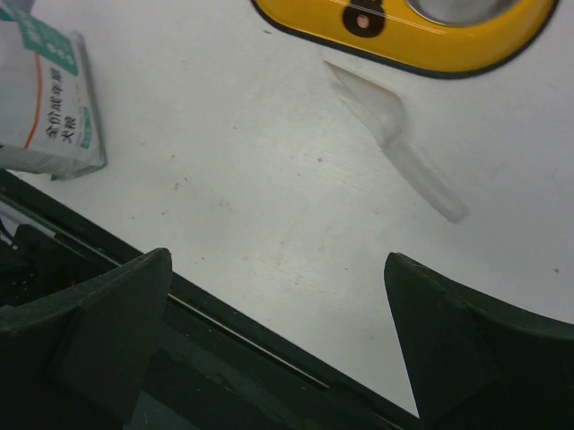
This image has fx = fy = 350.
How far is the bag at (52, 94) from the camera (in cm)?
46.3
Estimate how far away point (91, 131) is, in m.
0.491
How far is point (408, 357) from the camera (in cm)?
12.2
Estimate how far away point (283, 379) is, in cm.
44.6
